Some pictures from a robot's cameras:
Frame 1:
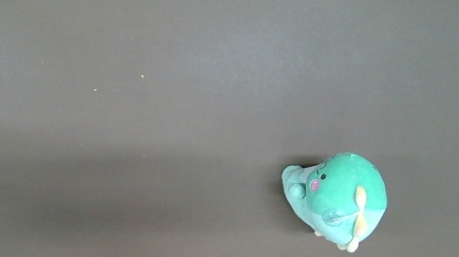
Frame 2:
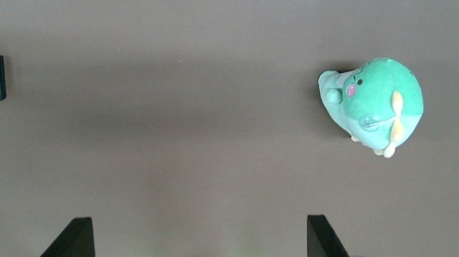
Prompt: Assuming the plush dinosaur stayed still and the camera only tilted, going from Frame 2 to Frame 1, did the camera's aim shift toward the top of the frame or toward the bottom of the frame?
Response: toward the top of the frame

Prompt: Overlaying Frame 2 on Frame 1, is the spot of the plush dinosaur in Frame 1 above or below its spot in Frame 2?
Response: below

